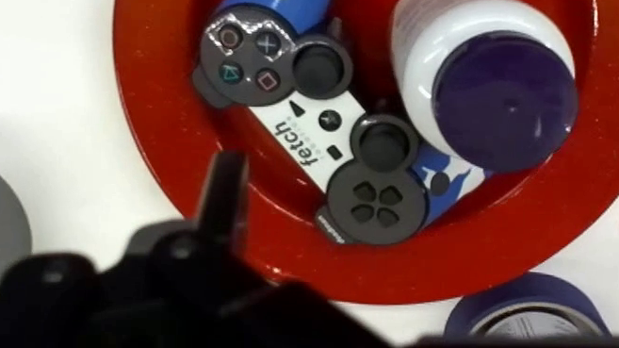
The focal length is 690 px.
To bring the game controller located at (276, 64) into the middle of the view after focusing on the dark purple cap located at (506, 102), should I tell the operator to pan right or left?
Left.
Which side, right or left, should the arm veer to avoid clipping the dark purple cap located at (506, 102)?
Left.
